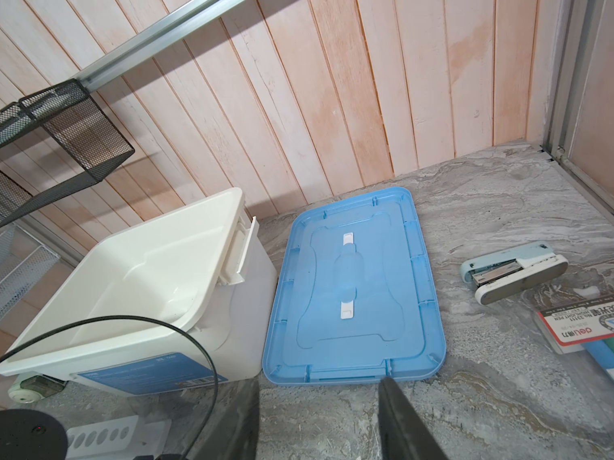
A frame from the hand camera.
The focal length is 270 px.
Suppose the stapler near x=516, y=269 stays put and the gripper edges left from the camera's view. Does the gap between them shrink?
no
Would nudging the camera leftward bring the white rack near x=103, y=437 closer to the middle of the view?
yes
